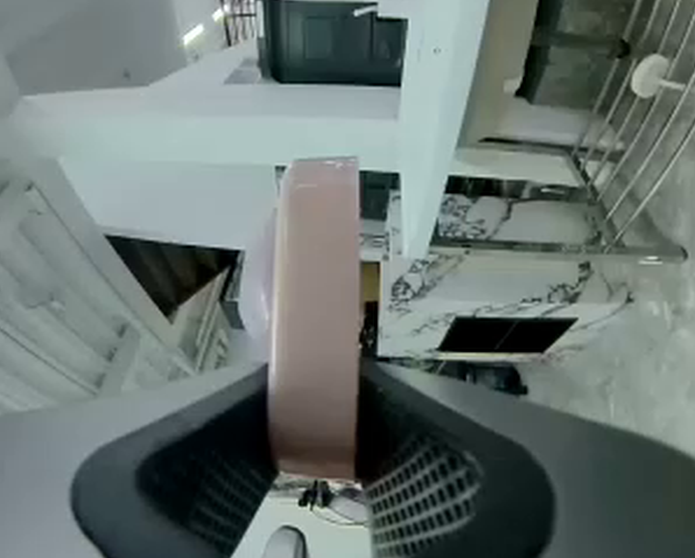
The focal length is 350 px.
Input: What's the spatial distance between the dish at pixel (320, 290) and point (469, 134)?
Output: 65.4 centimeters
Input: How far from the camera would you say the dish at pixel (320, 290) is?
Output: 9.7 centimeters
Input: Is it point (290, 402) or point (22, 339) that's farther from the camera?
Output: Point (22, 339)
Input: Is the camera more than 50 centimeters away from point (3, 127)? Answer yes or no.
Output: Yes
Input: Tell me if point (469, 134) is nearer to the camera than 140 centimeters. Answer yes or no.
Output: Yes
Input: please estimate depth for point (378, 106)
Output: 110.9 centimeters
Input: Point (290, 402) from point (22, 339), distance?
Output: 282.7 centimeters
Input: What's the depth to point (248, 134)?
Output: 114.0 centimeters
